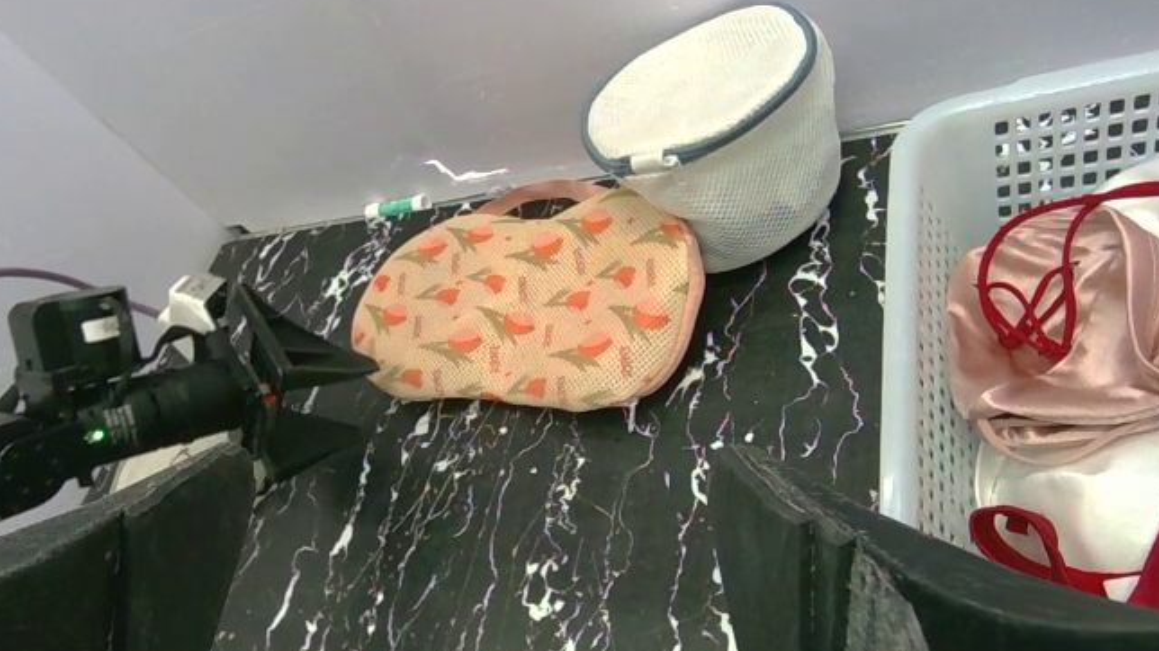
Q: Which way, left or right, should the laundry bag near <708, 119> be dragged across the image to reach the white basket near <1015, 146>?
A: right
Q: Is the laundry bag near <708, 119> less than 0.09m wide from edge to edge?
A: no
